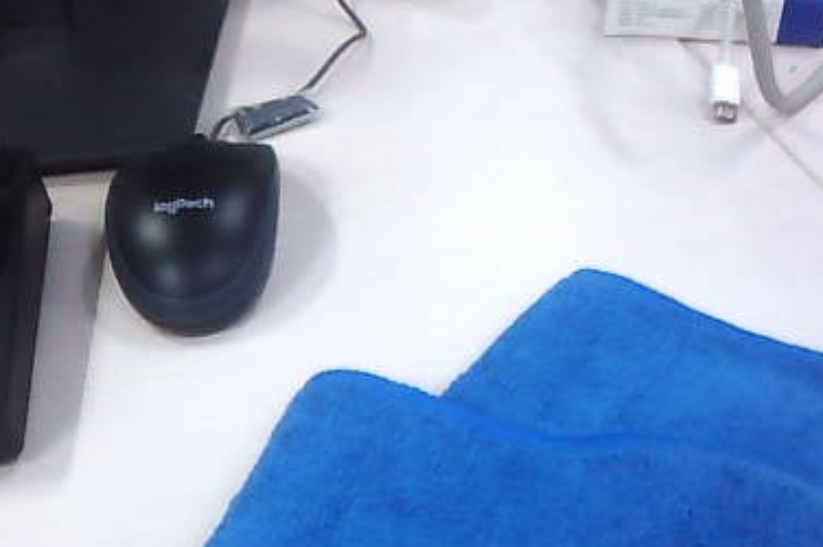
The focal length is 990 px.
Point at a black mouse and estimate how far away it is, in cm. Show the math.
Location: (193, 206)
Endpoints: (106, 228), (274, 240)
Apparent span = sqrt((274 - 106)^2 + (240 - 228)^2) = 168 px
Real span: about 5.7 cm
Distance = focal length * real span / apparent span = 990 * 5.7 / 168 = 33.6 cm
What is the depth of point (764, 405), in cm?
27.4
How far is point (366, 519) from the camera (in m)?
0.234
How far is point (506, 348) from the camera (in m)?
0.291
